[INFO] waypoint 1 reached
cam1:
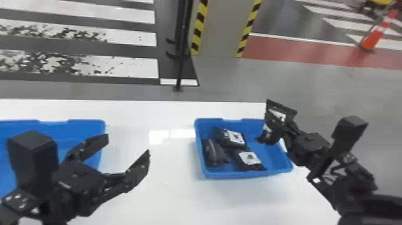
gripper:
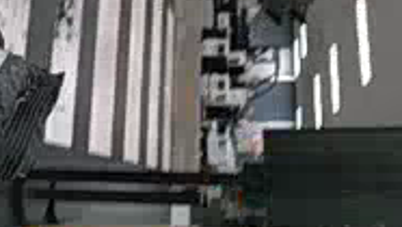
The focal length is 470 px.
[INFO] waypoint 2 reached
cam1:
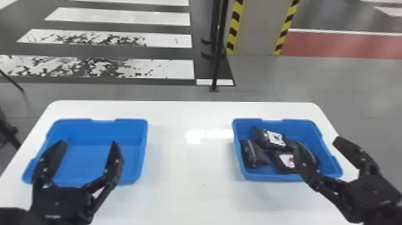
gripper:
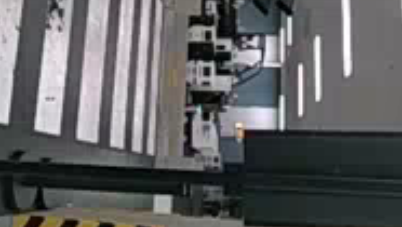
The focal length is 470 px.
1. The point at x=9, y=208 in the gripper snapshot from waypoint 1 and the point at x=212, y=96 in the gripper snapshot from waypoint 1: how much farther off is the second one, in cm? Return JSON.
{"value_cm": 758}
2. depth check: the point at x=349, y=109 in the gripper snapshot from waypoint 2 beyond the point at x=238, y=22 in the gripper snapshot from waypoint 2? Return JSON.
{"value": false}
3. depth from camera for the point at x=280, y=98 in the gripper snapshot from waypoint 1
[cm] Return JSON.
{"value_cm": 1203}
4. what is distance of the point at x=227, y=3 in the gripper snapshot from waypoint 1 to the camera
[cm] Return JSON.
{"value_cm": 915}
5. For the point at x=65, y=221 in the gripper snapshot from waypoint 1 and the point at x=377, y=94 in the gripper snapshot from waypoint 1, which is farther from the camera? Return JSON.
{"value": "point at x=377, y=94 in the gripper snapshot from waypoint 1"}
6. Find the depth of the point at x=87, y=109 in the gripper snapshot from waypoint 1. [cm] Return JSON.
{"value_cm": 324}
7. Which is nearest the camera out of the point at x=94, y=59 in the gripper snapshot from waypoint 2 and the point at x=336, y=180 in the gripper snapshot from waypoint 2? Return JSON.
{"value": "point at x=336, y=180 in the gripper snapshot from waypoint 2"}
